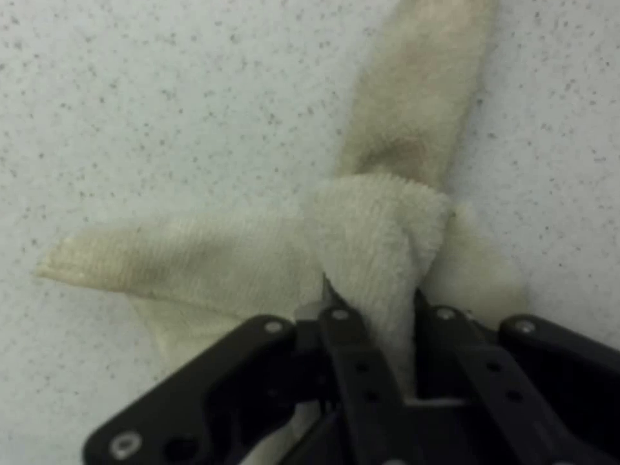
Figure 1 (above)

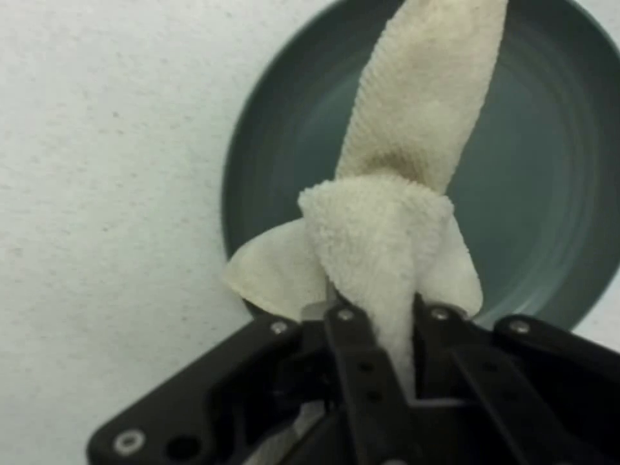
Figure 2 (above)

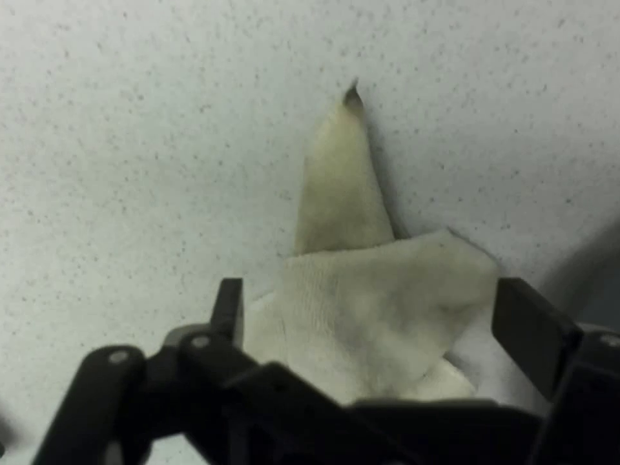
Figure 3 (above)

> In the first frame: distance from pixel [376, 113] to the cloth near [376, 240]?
~1.8 in.
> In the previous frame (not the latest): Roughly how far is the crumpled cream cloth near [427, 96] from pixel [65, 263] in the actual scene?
~9.2 in.
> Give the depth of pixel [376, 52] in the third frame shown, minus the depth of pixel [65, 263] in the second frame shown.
-1.7 in.
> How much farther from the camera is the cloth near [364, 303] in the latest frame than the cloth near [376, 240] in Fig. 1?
5.5 in.
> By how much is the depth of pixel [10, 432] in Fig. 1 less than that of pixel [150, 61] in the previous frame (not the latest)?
1.9 in.
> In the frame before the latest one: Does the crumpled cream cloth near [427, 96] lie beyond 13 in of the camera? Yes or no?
No.
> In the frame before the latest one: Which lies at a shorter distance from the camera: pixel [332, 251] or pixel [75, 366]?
Pixel [332, 251].
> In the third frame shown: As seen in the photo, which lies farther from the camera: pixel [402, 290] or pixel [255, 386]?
Pixel [402, 290].
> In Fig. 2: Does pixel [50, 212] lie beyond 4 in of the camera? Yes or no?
Yes.
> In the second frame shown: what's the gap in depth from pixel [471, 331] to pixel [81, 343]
~6.7 in.
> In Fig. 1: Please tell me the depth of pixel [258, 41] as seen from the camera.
~6.6 in.
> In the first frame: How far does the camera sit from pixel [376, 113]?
~6.4 in.
